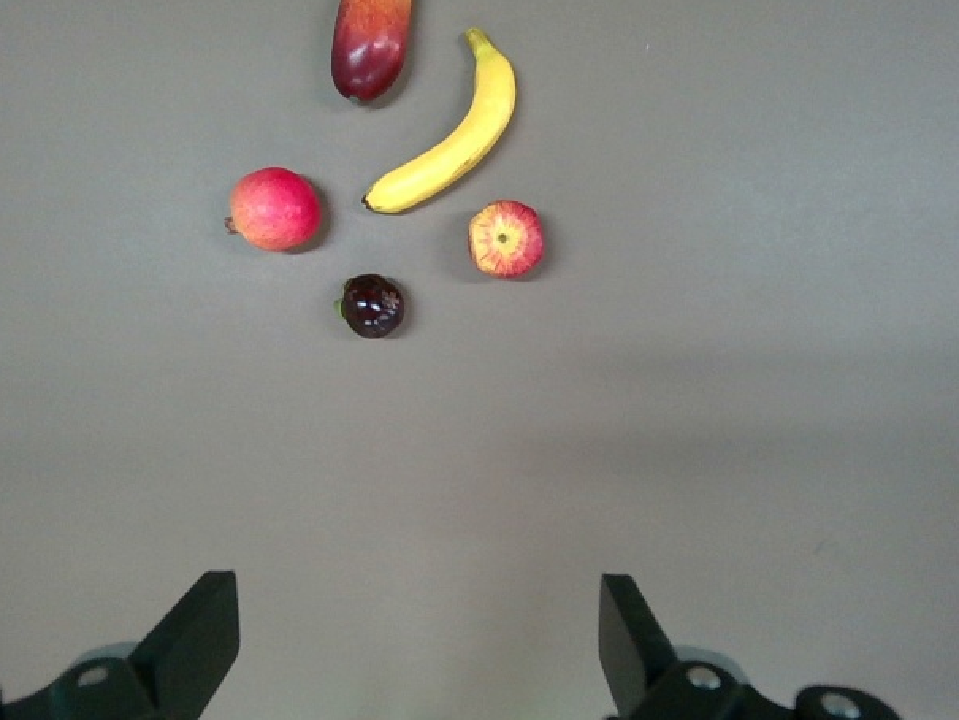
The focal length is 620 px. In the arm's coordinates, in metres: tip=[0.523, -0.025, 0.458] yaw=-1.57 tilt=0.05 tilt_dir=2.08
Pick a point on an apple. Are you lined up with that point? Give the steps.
Apple: pixel (506, 232)
Going straight down, the gripper lands at: (468, 382)
Gap right in the picture: about 0.038 m
Gap up in the picture: about 0.141 m
Picture right, in the arm's axes = (cos(yaw), sin(yaw)) = (cos(-1.57), sin(-1.57)) = (0.001, -1.000)
Picture up, in the arm's axes = (-sin(yaw), cos(yaw)) = (1.000, 0.001)
Move = gap right * picture right + gap up * picture up = 0.038 * (0.001, -1.000) + 0.141 * (1.000, 0.001) = (0.141, -0.038) m
Target = tip + move = (0.523, -0.025) + (0.141, -0.038) = (0.664, -0.063) m
Length of the move = sqrt(0.141^2 + (-0.038)^2) = 0.146 m
Lined up (within 0.02 m)? 0.146 >= 0.02, so no
